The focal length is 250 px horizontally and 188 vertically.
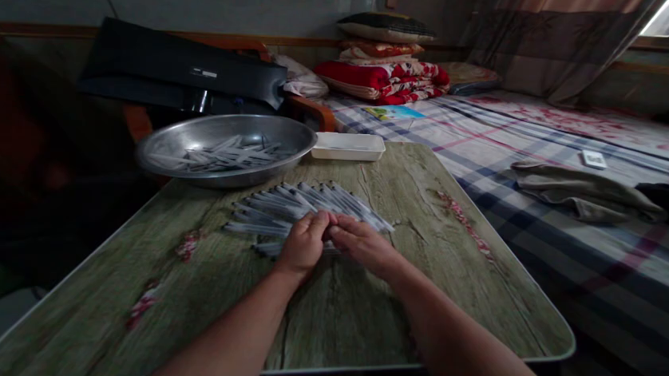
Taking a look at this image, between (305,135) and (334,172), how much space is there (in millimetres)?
157

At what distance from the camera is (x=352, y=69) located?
3.497ft

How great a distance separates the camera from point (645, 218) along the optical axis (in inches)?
22.01

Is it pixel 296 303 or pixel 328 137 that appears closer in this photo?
pixel 296 303

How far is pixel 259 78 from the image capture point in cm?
104.8

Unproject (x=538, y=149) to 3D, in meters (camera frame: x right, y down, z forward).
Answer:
(0.772, -0.191, 0.863)

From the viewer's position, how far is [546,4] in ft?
4.052

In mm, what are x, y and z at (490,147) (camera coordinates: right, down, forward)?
(574, -199, 853)

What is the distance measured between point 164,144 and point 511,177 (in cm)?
92.7

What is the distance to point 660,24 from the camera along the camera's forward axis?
88.72 inches

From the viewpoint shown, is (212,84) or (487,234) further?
(212,84)

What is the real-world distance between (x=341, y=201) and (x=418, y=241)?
17.4 cm

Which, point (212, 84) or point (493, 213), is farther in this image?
point (212, 84)

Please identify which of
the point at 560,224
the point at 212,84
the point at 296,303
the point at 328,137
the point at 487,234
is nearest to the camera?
the point at 296,303

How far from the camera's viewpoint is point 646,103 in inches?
51.62

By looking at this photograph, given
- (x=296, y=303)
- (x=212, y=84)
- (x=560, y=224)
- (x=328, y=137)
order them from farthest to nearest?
1. (x=212, y=84)
2. (x=328, y=137)
3. (x=560, y=224)
4. (x=296, y=303)

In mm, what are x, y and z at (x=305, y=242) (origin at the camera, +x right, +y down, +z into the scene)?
(-36, 92, 354)

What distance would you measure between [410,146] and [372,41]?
87.6 cm

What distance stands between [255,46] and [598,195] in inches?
59.72

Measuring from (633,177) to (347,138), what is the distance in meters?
0.928

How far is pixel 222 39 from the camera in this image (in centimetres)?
101.2

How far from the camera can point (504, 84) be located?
1624 millimetres

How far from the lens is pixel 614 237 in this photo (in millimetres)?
526
